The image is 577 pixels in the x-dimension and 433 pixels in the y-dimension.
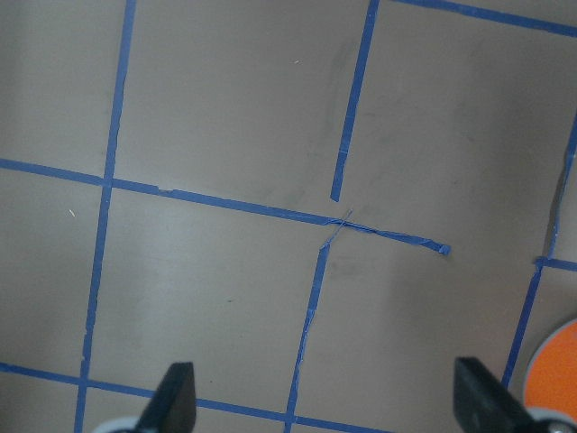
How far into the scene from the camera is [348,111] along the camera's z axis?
43.9 centimetres

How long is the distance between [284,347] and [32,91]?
0.388 metres

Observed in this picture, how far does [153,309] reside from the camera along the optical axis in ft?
1.550

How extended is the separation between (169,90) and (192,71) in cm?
3.1

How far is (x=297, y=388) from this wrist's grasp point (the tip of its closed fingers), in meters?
0.353

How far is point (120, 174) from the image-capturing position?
17.74 inches

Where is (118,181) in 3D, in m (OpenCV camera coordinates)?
(-0.185, -0.039, 0.452)

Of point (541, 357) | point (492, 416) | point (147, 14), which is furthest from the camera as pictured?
point (541, 357)

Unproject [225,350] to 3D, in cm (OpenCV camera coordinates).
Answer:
(-7.3, 15.1, 47.8)

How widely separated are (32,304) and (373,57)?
46.2cm

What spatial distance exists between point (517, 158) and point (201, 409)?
1.481 ft

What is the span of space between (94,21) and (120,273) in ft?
0.877

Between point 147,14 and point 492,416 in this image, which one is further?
point 147,14

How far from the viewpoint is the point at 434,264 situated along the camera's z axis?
1.516ft

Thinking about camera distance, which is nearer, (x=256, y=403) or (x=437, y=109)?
(x=437, y=109)

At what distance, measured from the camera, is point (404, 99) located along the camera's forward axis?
1.434 feet

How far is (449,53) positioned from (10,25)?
0.454m

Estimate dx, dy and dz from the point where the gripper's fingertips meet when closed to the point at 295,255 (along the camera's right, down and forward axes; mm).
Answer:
(-6, -16, 301)

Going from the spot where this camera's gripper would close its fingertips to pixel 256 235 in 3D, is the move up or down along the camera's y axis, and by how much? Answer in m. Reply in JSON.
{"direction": "up", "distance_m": 0.038}

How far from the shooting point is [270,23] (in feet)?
1.401

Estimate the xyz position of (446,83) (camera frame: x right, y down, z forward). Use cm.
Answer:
(16.3, -14.0, 43.5)

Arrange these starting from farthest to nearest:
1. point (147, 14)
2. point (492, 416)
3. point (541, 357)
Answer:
point (541, 357), point (147, 14), point (492, 416)

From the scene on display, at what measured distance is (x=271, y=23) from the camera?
1.401 ft

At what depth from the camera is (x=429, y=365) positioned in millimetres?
479

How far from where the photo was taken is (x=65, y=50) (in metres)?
0.432

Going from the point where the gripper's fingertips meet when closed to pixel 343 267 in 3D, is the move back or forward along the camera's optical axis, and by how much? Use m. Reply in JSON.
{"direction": "forward", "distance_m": 0.303}
